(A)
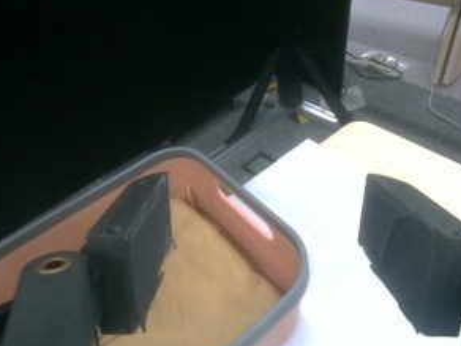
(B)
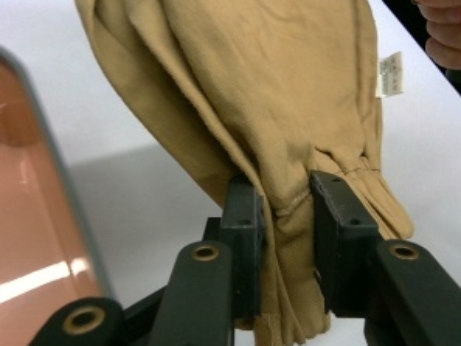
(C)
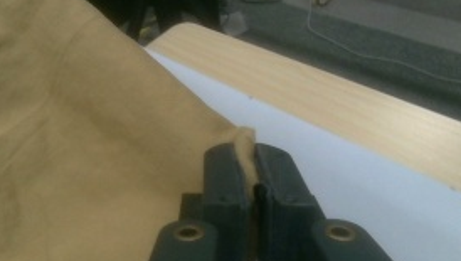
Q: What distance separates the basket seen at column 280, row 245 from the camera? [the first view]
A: 27.0 cm.
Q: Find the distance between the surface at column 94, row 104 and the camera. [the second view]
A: 31.1 cm.
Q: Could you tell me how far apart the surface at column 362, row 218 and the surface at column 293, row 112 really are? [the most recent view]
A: 14.7 cm.
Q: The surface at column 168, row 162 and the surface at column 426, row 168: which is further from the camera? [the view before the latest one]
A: The surface at column 426, row 168.
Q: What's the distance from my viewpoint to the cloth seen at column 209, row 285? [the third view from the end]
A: 30.4 cm.
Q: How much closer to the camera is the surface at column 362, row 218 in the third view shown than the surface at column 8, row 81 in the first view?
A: 57.2 cm.
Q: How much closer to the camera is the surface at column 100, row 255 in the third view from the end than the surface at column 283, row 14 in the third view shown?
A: 164.7 cm.
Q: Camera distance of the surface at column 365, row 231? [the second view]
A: 7.3 cm.
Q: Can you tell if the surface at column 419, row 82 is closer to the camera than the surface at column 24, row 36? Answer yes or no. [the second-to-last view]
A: No.
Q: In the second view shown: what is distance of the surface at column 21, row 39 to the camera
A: 31.9 cm.
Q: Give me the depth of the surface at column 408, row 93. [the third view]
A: 133.6 cm.
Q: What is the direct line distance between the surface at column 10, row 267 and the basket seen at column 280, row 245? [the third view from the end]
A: 23.0 cm.
